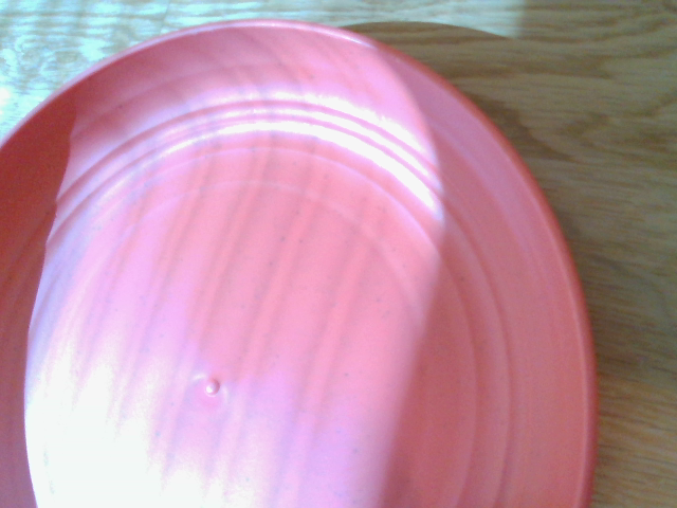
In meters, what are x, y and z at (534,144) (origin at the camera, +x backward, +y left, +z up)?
(-0.169, -0.051, 0.027)

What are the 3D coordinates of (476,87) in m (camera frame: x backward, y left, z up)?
(-0.178, -0.038, 0.044)

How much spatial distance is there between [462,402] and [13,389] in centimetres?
13.9

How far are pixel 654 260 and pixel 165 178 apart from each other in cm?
14.0

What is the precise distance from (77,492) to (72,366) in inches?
1.45

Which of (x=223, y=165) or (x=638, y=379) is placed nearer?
(x=638, y=379)

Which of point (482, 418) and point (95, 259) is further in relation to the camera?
point (95, 259)

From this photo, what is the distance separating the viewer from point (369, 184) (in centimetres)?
18.0

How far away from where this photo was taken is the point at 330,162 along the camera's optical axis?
0.185 metres

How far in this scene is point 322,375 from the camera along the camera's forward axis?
0.563 ft

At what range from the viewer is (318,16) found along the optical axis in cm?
20.1

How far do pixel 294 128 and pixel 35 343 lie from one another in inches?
4.20

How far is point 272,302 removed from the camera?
0.595ft

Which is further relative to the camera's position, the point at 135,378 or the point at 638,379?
the point at 135,378

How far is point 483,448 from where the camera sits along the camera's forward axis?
154 millimetres

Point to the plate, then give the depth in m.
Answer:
[296,287], 0.180 m

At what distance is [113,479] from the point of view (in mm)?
185

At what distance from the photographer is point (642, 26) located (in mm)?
167
